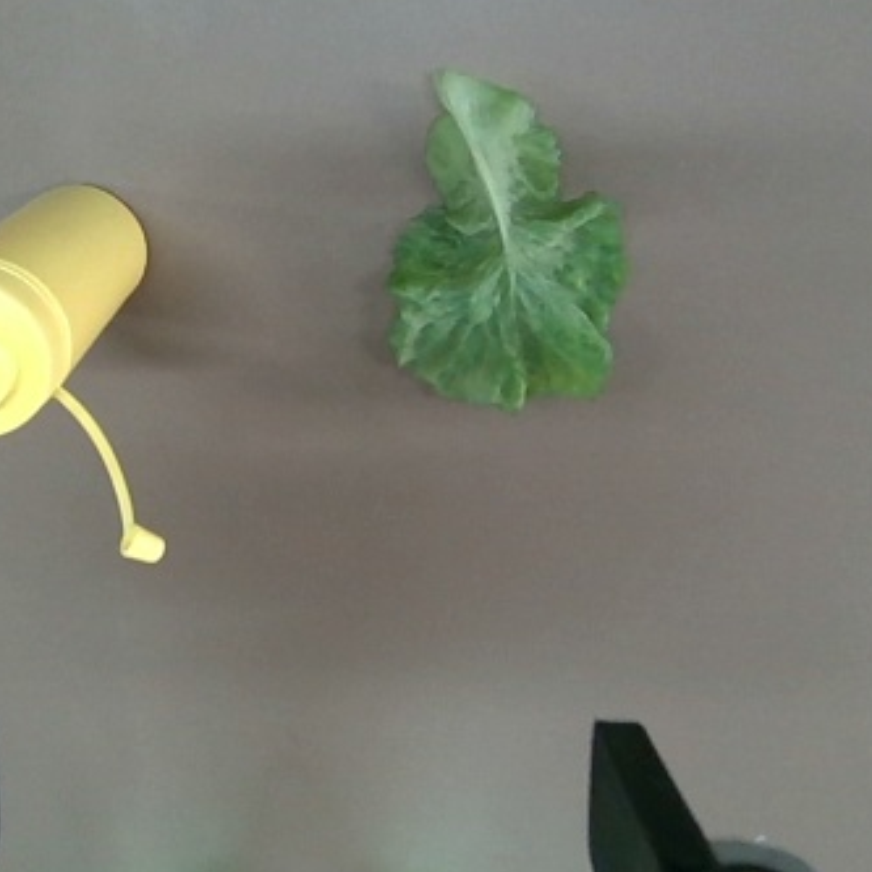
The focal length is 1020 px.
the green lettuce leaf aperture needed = 10.9 cm
